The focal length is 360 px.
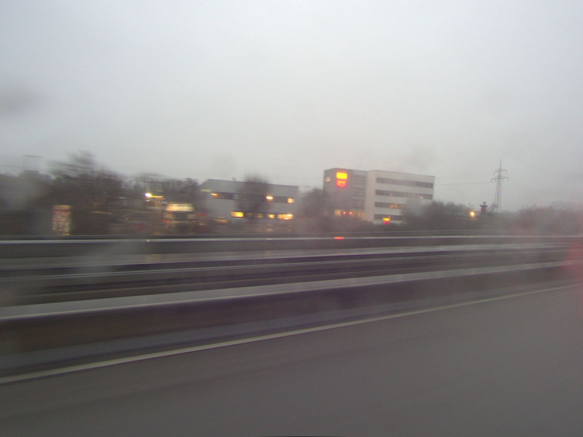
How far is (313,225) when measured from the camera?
88.7 ft

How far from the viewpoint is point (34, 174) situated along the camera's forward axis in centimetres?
1770

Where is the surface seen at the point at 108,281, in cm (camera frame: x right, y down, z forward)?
(-247, 82, 494)

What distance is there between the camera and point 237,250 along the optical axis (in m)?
5.98

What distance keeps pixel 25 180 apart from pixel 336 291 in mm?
16727

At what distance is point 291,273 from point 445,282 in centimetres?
408

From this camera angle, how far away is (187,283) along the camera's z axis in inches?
212

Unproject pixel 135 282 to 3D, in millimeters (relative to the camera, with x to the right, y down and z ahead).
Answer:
(-2185, 867, 5101)

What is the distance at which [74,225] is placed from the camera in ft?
57.8

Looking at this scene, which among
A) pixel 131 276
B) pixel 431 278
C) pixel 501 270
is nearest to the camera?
pixel 131 276

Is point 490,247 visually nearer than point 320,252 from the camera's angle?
No

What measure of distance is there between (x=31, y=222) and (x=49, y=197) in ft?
4.37

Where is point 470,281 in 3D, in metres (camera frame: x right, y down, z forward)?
(4.26, 1.44, 8.37)

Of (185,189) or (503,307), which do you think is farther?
(185,189)

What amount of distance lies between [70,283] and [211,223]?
734 inches

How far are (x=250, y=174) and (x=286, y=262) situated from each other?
39.8m

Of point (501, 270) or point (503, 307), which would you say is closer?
point (503, 307)

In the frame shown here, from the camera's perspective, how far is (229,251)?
609 centimetres

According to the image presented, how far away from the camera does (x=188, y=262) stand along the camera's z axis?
578 cm

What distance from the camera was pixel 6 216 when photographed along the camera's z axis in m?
16.6

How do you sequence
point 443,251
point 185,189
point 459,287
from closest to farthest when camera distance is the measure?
point 459,287 < point 443,251 < point 185,189

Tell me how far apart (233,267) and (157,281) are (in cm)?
113

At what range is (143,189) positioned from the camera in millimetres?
20520
